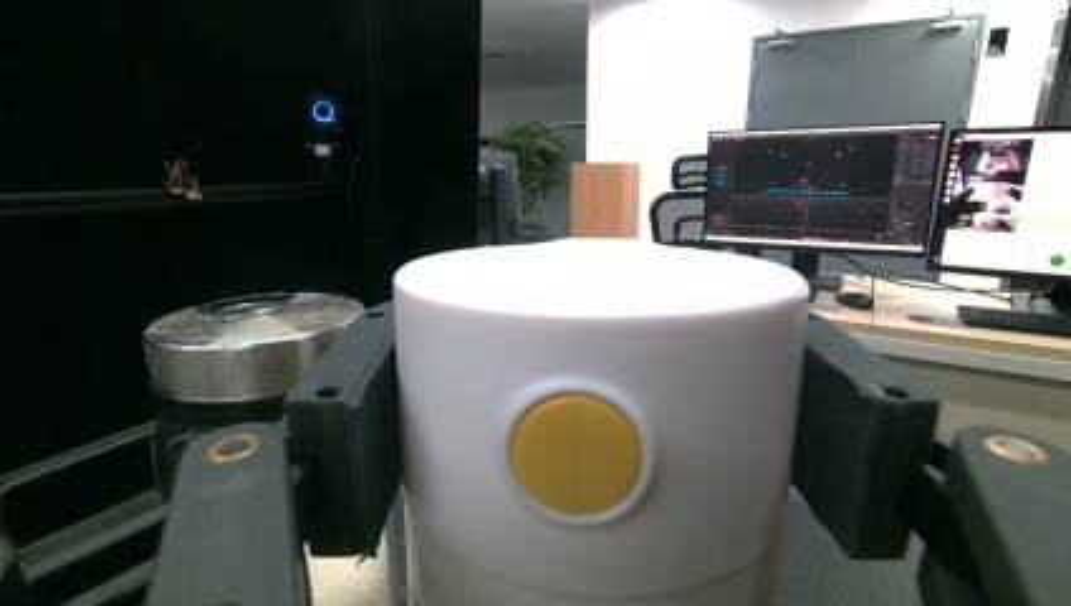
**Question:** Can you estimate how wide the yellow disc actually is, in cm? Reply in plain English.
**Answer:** The width across the yellow disc works out to 1.5 cm.

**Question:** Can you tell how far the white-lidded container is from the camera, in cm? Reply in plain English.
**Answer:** The depth at the white-lidded container is 6.0 cm.

